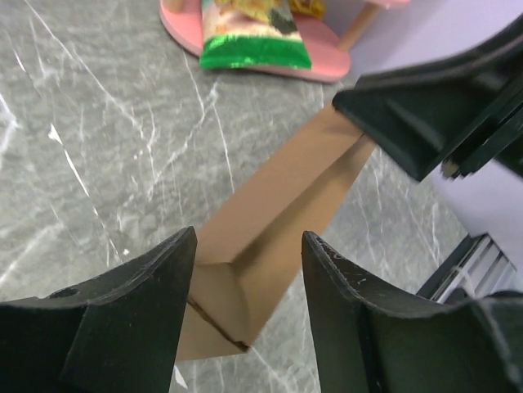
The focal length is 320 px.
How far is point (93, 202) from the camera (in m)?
0.35
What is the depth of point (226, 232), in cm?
17.6
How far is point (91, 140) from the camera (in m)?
0.38
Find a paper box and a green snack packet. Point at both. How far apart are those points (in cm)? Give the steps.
Paper box: at (248, 264), depth ≈ 15.9 cm
Green snack packet: at (248, 33), depth ≈ 46.5 cm
Gap in the image plane ≈ 27.4 cm
Depth gap = 46.5 − 15.9 = 30.6 cm
Straight-line distance = √(gap in the image plane² + depth gap²) = √(27.4² + 30.6²) = 41.1 cm
